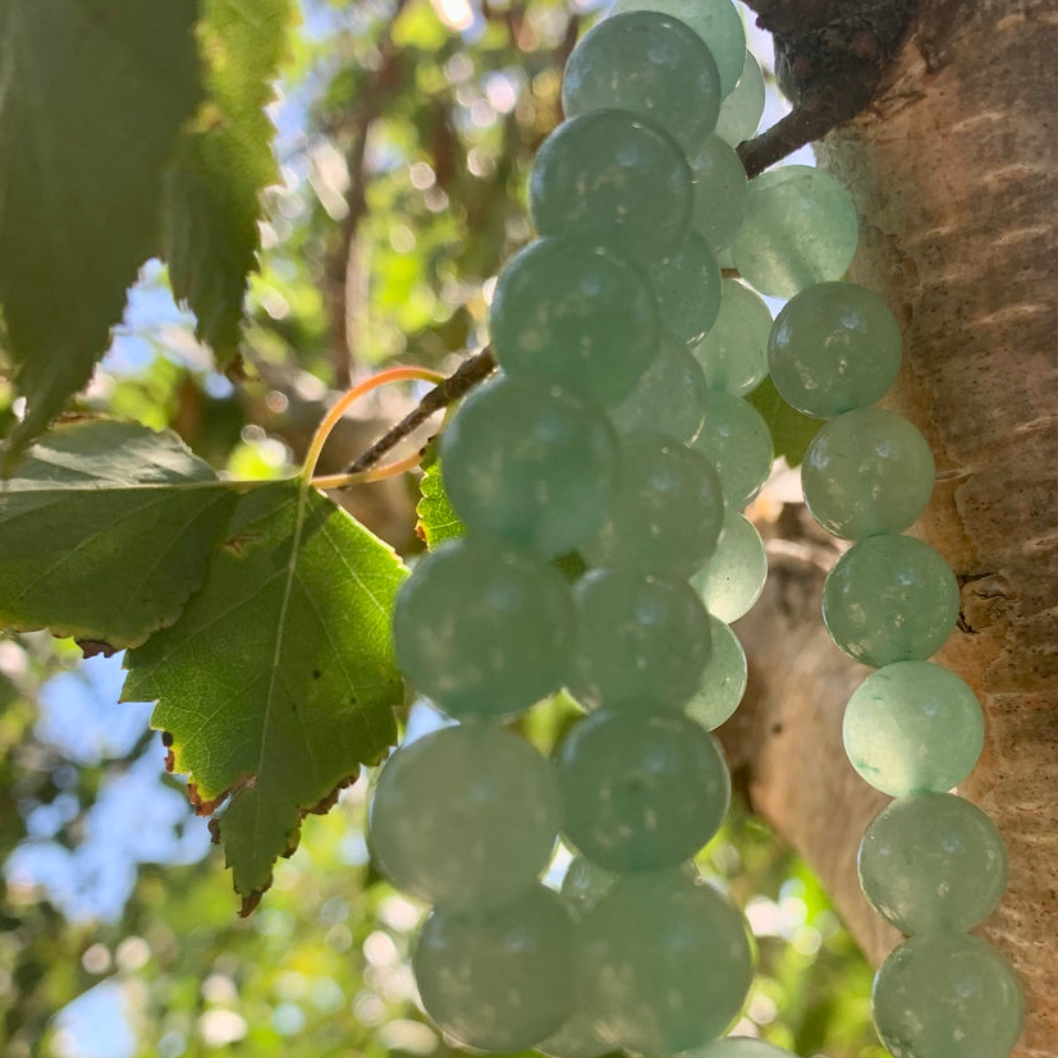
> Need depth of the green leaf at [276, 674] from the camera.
12.4cm.
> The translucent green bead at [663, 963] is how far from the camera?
8.6cm.
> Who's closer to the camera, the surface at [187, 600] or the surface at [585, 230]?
The surface at [585, 230].
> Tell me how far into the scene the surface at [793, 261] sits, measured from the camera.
11.1cm.
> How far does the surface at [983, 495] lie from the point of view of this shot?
10.9cm.
